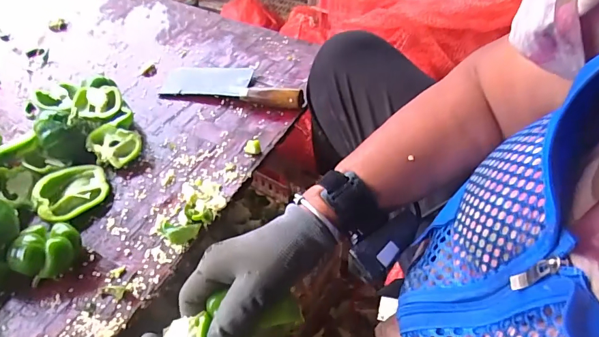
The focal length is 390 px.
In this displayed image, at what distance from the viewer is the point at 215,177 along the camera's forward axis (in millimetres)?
528

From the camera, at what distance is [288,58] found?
27.70 inches

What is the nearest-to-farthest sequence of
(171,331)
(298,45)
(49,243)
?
(171,331), (49,243), (298,45)

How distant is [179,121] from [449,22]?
1.827ft

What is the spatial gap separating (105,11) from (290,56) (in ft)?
1.406

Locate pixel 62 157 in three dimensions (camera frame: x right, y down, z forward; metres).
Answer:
(-0.330, -0.016, 0.548)

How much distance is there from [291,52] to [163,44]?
0.247 metres

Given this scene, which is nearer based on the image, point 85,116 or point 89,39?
point 85,116

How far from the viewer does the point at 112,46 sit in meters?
0.753

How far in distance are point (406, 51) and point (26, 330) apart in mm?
792

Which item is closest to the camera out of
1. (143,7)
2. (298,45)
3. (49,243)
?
(49,243)

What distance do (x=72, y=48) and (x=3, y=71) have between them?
4.74 inches

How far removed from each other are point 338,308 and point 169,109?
1.477ft

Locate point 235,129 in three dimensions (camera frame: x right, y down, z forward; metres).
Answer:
(-0.096, -0.058, 0.593)

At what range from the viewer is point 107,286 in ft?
1.468

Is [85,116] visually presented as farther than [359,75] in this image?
Yes

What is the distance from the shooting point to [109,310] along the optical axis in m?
0.432

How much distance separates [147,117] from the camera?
62.4 cm

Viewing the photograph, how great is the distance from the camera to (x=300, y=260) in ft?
1.059

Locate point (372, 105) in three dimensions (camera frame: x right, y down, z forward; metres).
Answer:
(0.090, -0.079, 0.489)

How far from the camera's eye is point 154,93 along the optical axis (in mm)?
658

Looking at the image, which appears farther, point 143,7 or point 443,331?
point 143,7

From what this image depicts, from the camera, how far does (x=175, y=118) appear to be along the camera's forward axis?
0.612 meters
